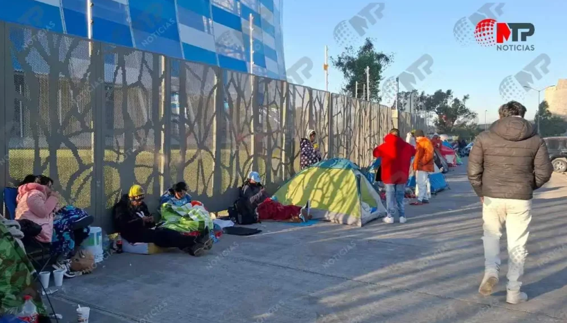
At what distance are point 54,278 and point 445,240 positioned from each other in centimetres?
534

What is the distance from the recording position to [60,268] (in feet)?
16.6

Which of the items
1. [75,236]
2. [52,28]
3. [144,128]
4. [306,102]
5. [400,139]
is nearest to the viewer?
[75,236]

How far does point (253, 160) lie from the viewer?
33.3ft

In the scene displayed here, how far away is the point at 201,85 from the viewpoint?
8.45 metres

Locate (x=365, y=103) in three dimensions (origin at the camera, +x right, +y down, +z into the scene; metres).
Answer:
(3.04, -2.15, 17.65)

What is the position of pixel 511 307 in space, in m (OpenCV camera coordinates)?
(2.10, 1.34, 4.36)

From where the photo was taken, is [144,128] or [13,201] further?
[144,128]

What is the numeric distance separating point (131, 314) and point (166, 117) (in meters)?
4.14

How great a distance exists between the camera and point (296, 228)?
8.04m

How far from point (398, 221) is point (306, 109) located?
4.66 m

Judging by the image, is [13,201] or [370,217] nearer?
[13,201]

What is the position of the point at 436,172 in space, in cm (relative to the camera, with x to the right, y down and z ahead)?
(436, 31, 1350)

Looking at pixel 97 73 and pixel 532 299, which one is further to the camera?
pixel 97 73

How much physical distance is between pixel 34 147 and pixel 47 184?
53cm

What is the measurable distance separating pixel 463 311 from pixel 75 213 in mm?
4358

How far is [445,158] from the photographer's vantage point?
22.1 meters

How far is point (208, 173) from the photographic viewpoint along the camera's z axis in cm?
872

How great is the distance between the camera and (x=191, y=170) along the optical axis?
27.2ft

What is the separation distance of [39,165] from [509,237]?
17.2 feet

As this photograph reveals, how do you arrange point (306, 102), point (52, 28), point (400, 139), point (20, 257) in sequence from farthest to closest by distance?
point (52, 28) → point (306, 102) → point (400, 139) → point (20, 257)

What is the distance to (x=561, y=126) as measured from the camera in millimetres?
60738

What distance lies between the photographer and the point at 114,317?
403 centimetres
